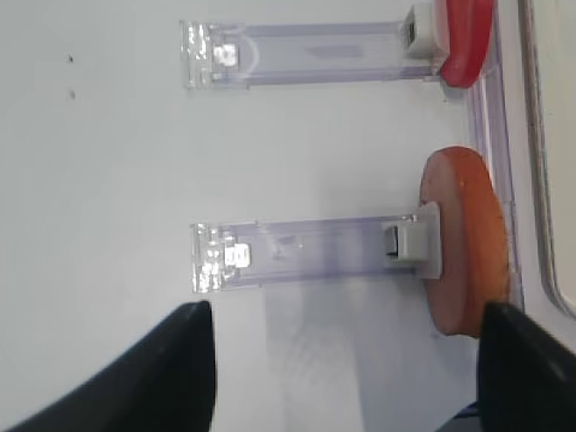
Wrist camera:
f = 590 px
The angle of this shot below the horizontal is 87°.
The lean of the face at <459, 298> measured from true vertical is 4°.
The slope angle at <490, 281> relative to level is 17°.
